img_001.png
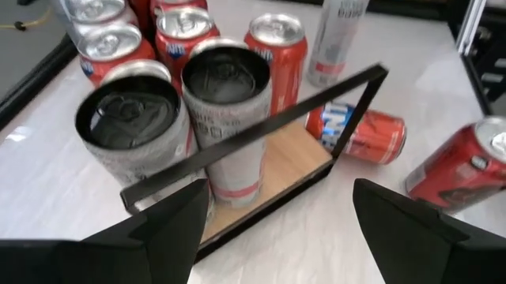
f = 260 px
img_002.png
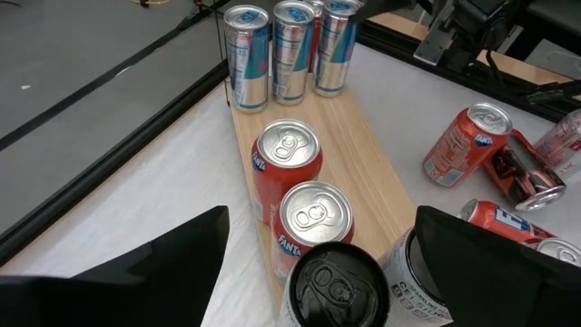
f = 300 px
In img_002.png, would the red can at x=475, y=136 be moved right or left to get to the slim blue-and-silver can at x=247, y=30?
left
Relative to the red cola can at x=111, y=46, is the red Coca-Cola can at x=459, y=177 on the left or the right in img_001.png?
right
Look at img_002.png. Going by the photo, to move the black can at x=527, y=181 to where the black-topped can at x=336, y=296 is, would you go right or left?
left
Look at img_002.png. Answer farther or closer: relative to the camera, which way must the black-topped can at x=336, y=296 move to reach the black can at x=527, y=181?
farther
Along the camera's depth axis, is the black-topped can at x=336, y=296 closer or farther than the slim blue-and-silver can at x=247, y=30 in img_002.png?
closer
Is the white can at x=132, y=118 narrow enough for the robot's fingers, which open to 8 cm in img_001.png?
yes
